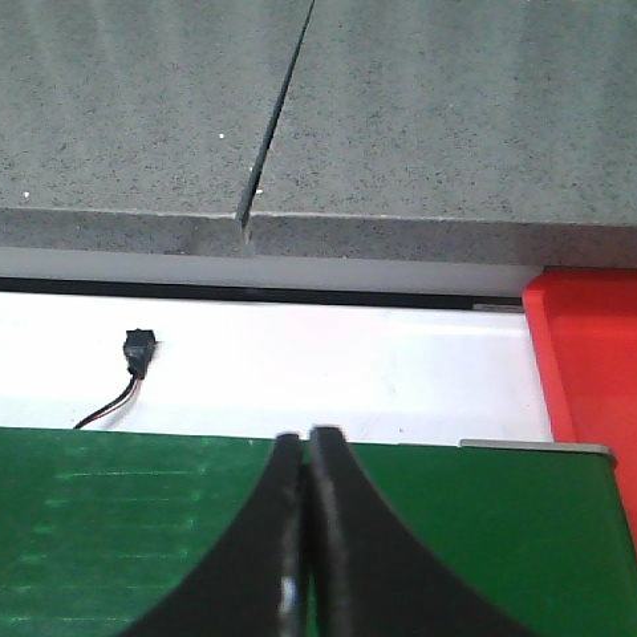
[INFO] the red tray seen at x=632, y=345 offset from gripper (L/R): Right: 23.7 cm.
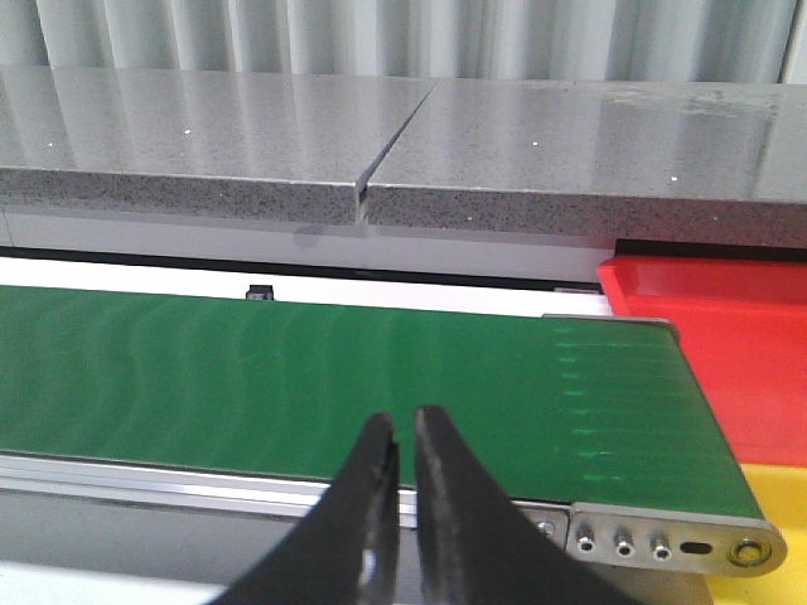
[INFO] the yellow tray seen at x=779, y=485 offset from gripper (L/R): Right: 19.0 cm.
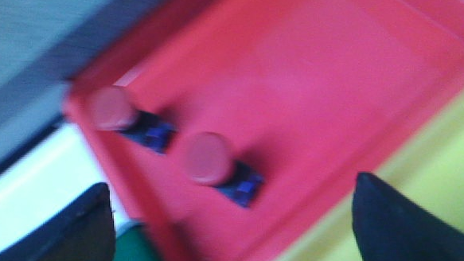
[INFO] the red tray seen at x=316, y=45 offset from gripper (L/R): Right: 7.6 cm.
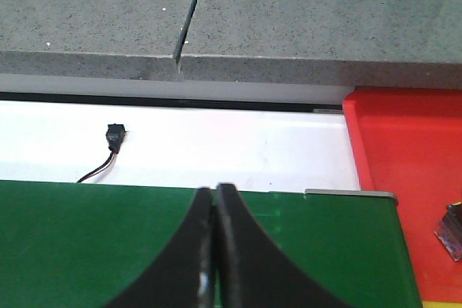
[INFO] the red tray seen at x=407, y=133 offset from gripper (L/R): Right: 23.6 cm.
